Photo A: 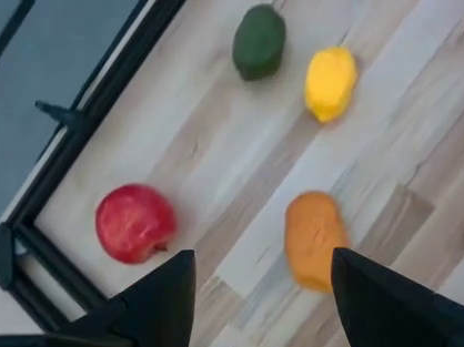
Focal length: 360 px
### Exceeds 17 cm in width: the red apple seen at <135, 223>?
No

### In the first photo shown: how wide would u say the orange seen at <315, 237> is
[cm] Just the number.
5

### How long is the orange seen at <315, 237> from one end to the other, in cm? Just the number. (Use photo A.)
9

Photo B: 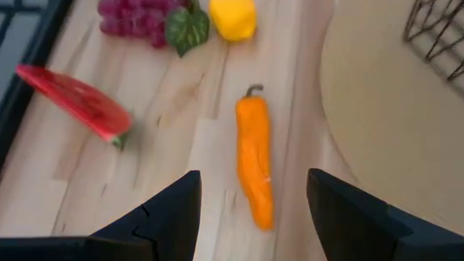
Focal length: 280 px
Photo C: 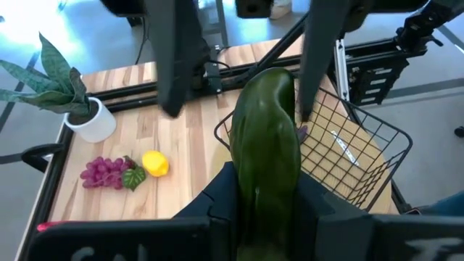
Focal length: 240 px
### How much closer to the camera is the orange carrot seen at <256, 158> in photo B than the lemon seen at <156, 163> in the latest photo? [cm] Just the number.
26

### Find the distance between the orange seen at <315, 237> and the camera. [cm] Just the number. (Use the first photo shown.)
31

